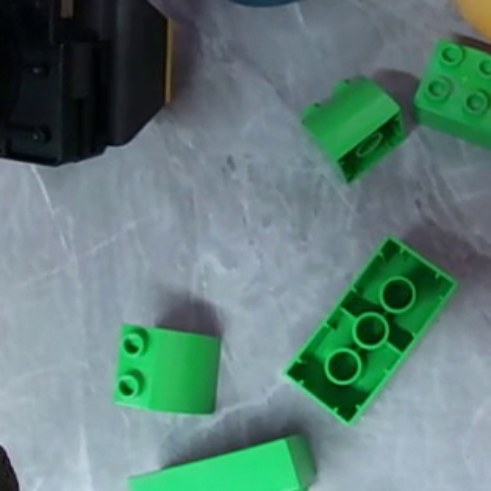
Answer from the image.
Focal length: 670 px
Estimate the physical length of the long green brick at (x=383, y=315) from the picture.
Best guess, 0.065 m.
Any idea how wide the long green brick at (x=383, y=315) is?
It's about 0.031 m across.
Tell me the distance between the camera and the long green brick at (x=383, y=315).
Around 0.235 m.
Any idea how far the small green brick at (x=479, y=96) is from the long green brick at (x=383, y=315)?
My estimate is 0.091 m.
